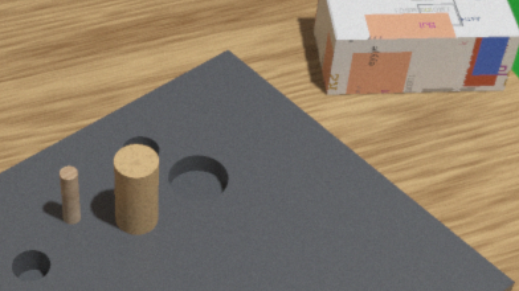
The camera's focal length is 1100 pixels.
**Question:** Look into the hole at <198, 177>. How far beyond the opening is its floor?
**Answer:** 1.0 cm

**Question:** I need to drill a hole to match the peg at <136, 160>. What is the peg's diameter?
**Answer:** 1.7 cm

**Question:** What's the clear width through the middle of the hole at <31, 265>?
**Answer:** 1.5 cm

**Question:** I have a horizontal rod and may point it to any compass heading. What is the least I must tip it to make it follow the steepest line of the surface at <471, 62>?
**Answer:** 90°

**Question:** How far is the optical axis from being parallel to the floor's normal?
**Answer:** 43°

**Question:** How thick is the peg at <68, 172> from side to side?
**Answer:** 0.7 cm

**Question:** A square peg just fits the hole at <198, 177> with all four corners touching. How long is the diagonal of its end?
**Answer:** 2.5 cm

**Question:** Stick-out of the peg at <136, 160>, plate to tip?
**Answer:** 3.4 cm

